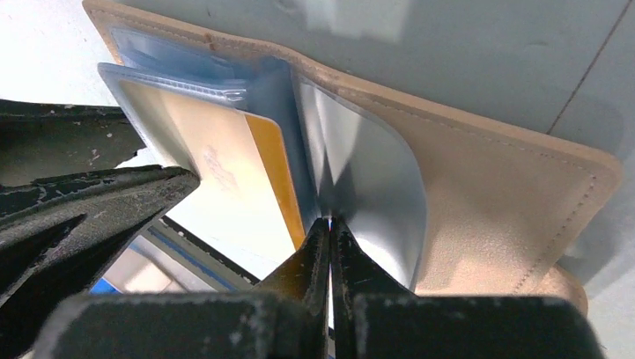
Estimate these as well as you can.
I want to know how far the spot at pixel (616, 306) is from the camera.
Roughly 9.3 centimetres.

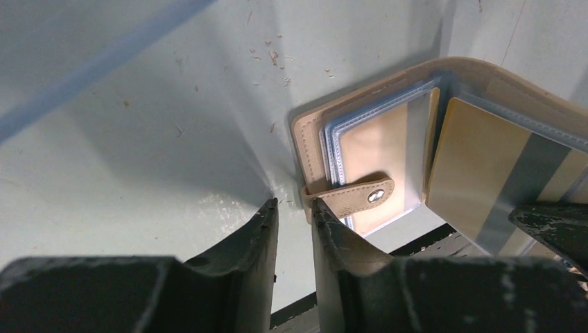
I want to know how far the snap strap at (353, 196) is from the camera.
Roughly 15.4 centimetres.

